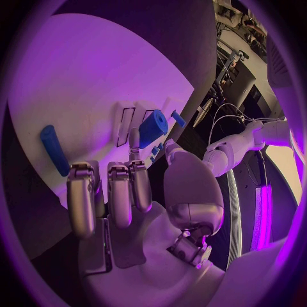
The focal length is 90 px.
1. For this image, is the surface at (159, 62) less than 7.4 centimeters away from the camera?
no
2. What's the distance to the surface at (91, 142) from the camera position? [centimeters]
9.7 centimeters
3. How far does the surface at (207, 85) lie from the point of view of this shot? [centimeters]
38.7 centimeters
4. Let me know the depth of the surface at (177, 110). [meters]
0.244 meters
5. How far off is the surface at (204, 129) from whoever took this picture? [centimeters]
227.6 centimeters
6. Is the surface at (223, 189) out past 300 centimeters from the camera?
no
